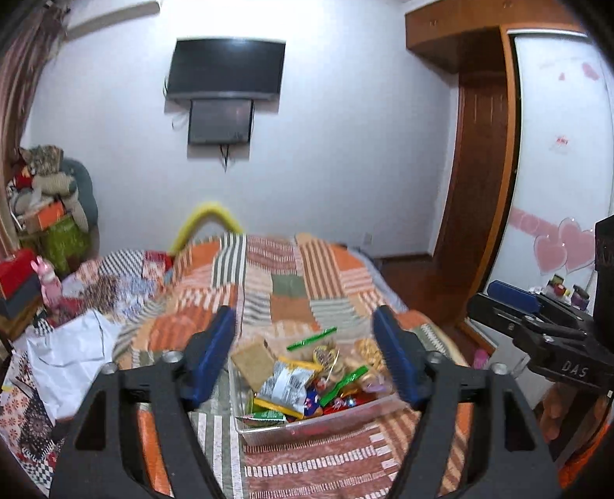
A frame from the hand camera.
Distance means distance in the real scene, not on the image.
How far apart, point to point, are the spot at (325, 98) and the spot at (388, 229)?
1.25m.
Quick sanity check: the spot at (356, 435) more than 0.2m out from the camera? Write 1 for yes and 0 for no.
1
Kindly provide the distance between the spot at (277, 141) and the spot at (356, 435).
1.59m.
